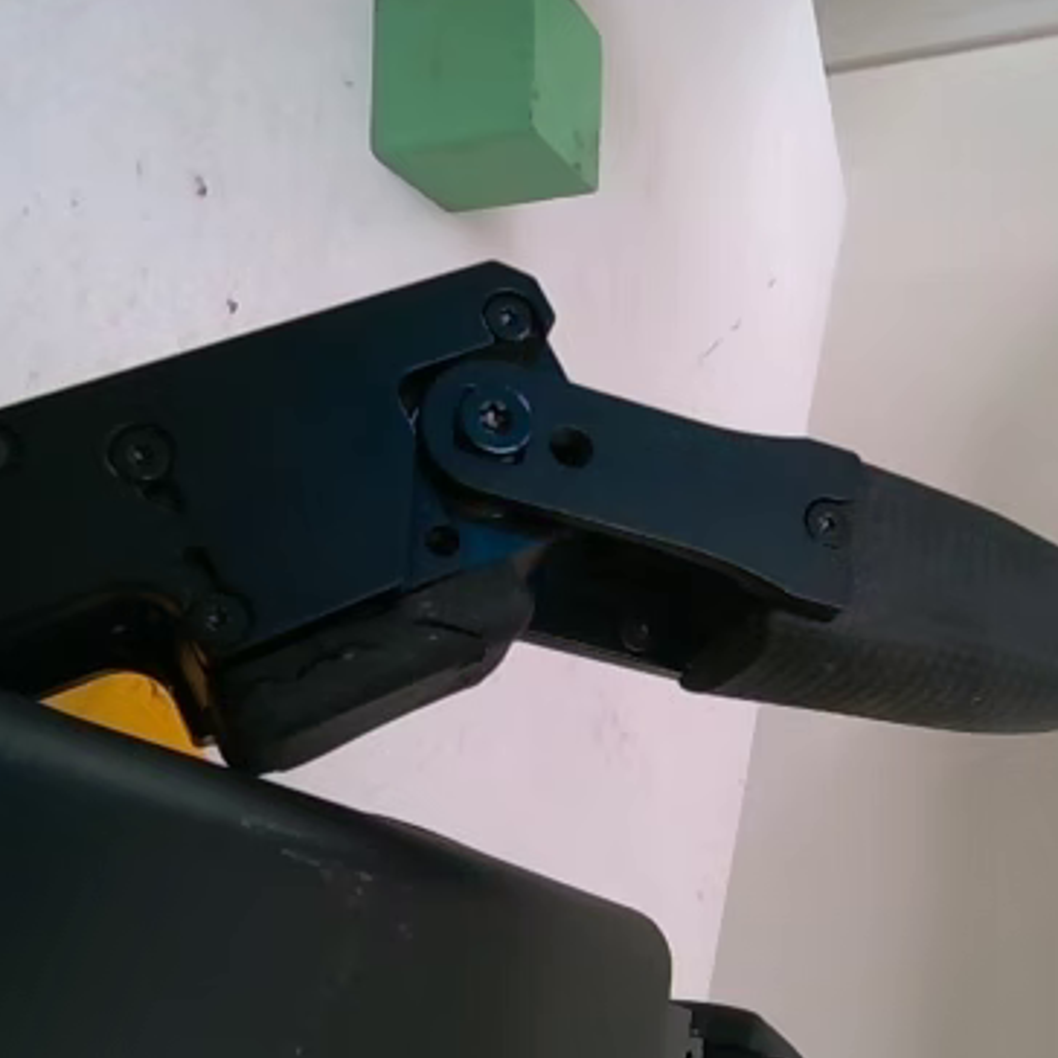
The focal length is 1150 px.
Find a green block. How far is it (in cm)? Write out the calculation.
Position in the image: (486, 82)
Endpoints: (373, 81), (600, 81)
Size in pixels = 600 − 373 = 227 px
True size ≈ 6.0 cm
Depth = focal length × true size / size in pixels = 1150 × 6.0 / 227 = 30.4 cm
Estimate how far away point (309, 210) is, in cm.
27.7
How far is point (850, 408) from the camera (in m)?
1.084
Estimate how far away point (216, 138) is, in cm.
24.6
